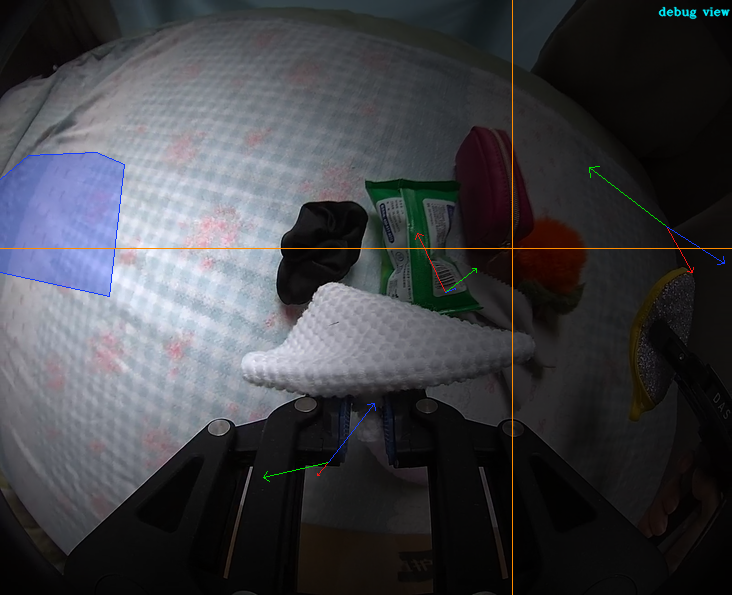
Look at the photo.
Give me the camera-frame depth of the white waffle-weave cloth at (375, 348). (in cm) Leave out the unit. 8.0
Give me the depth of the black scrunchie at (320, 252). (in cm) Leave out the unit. 17.5
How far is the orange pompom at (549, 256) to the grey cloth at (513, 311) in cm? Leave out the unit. 5.4
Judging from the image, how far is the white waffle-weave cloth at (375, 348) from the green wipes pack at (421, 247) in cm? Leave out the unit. 11.6
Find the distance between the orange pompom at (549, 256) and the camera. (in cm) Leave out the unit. 18.9
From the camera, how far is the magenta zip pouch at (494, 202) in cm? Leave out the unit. 18.1
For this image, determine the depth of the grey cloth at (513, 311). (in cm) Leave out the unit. 20.5
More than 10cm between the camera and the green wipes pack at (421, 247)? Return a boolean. true
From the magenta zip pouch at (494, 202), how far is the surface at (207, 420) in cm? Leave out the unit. 27.0
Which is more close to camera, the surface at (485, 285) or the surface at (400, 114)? surface at (485, 285)
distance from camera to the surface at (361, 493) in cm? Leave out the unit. 17.7
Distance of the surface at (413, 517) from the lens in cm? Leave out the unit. 17.5
